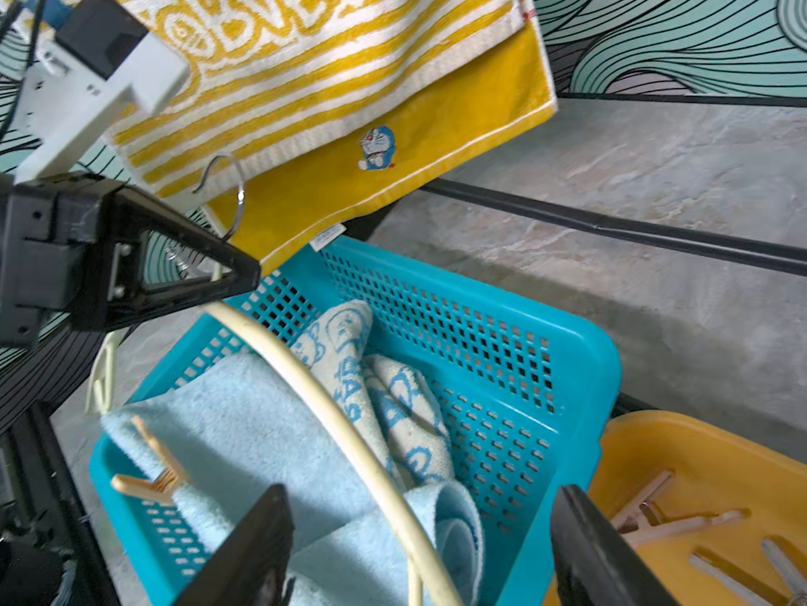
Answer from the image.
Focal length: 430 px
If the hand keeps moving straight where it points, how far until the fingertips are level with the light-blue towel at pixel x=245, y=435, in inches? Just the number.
7.4

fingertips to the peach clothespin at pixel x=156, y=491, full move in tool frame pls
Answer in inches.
left 7.3, down 7.1 and forward 5.5

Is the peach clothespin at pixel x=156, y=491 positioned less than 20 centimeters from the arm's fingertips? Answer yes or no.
no

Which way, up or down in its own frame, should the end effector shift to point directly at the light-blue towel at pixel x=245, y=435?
down

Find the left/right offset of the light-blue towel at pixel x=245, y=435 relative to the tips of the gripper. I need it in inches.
left 5.5

